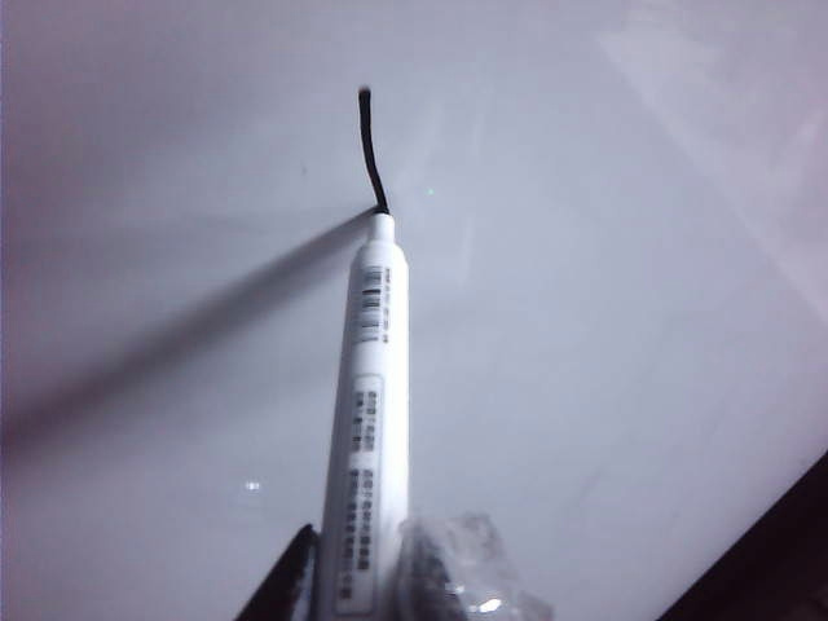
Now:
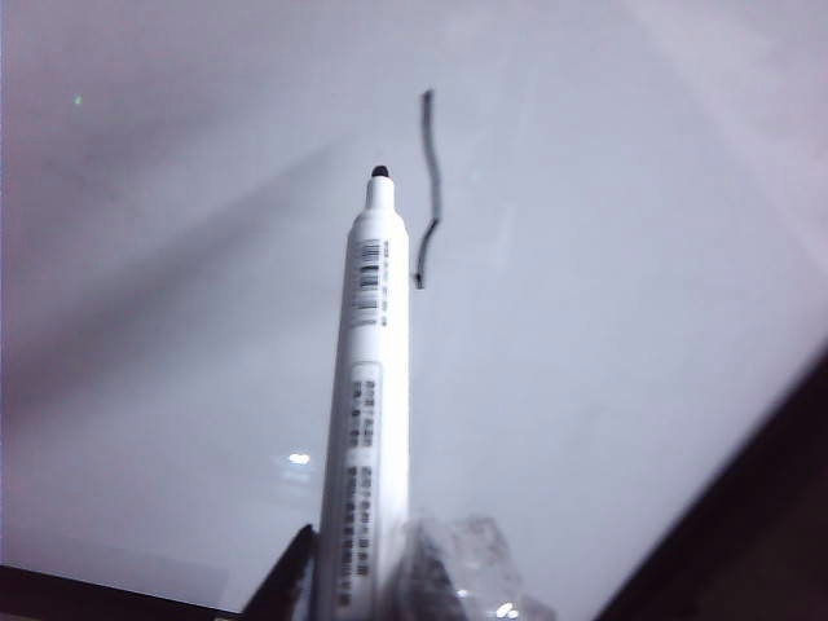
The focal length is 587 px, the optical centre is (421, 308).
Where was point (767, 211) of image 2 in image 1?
[810, 243]
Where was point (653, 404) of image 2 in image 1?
[655, 470]
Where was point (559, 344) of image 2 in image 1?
[542, 405]
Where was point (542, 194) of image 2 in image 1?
[523, 224]
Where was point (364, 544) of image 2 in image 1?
moved
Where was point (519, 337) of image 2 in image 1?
[493, 398]
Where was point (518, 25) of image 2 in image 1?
out of view
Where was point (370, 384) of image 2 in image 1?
moved
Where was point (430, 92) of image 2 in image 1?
[367, 92]
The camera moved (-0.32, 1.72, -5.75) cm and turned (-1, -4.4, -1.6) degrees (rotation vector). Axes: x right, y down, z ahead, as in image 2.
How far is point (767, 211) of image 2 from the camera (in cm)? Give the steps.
Match in image 1: (810, 243)
Lens distortion: small
With the camera's turn undone = (810, 243) rotated by (1, 4.4, 1.6) degrees = (881, 241)
Parallax in x = 881 - 767 = 114 px
Pixels from centre = 881 - 421 = 460 px
Depth = (focal length · move right - pixels from centre · move ahead) / parallax = (587 · (-0.32) - 460 · (-5.75)) / 114 = (-187.84 - (-2645)) / 114 = 2457.16 / 114 = 21.6 cm
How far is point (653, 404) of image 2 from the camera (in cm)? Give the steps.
Match in image 1: (655, 470)
Lens distortion: small
With the camera's turn undone = (655, 470) rotated by (1, 4.4, 1.6) degrees = (703, 472)
Parallax in y = 472 - 404 = 68 px
Pixels from centre = 472 - 308 = 164 px
Depth = (focal length · move down - pixels from centre · move ahead) / parallax = (587 · 1.72 - 164 · (-5.75)) / 68 = (1009.64 - (-943)) / 68 = 1952.64 / 68 = 28.7 cm
